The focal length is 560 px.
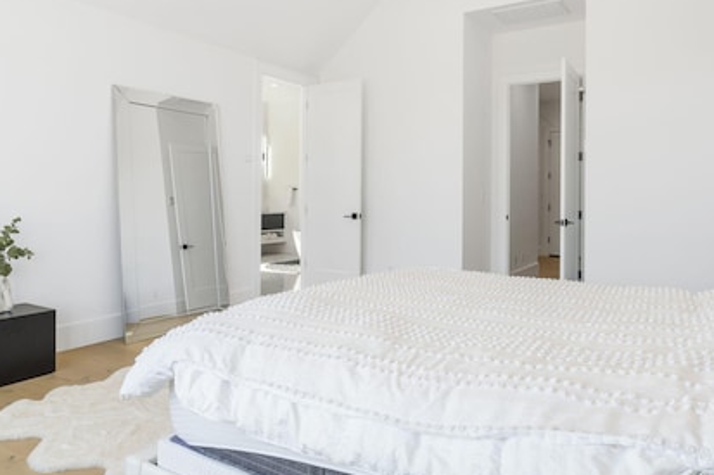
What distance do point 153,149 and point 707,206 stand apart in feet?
13.4

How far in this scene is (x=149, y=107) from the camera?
433 cm

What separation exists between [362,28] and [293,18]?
0.80 m

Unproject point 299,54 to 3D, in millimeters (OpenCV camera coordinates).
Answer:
(-549, -1798, 5458)

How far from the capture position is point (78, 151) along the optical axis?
3958mm

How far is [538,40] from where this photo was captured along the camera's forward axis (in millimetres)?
5165

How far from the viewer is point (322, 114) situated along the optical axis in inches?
224

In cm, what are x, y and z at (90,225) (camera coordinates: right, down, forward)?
(-184, -9, 406)

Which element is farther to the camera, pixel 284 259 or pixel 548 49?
pixel 284 259

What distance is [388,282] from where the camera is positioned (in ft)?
8.02

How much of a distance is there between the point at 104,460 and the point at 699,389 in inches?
85.2

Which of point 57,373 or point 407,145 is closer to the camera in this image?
point 57,373

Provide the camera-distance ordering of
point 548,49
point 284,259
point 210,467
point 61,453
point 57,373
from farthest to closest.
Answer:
point 284,259 > point 548,49 > point 57,373 > point 61,453 > point 210,467

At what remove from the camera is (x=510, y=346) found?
1477 mm

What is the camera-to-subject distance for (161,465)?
69.3 inches

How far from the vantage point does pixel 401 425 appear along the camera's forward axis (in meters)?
1.23

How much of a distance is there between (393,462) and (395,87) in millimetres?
4546

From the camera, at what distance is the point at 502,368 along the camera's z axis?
4.26ft

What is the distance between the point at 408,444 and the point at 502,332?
0.55 metres

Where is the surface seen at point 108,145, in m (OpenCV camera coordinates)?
(-1.76, -0.66, 4.12)

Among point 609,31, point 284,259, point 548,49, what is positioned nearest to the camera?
point 609,31

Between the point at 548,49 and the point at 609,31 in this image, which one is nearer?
the point at 609,31

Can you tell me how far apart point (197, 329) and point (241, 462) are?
1.29ft
